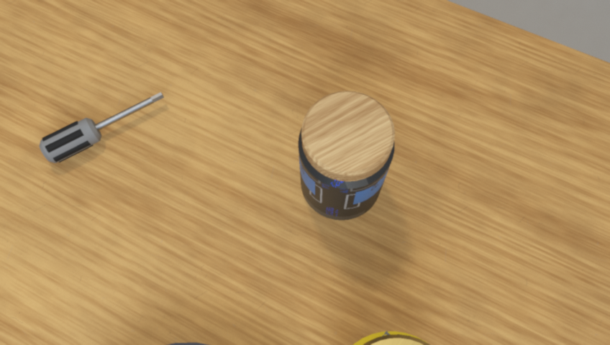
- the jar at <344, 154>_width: 2.4 inches.
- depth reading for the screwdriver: 16.3 inches.
